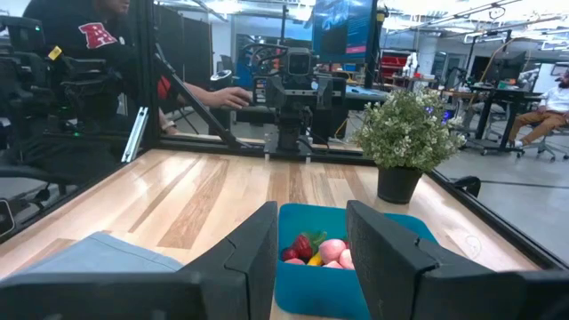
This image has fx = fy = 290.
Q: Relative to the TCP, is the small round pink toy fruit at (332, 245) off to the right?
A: yes
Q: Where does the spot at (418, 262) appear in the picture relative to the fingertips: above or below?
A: below
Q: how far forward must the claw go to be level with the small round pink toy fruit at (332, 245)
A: 19 cm
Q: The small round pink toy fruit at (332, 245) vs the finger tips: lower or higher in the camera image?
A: lower
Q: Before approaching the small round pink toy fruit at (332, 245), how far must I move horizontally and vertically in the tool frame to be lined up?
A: right by 5 cm; down by 16 cm
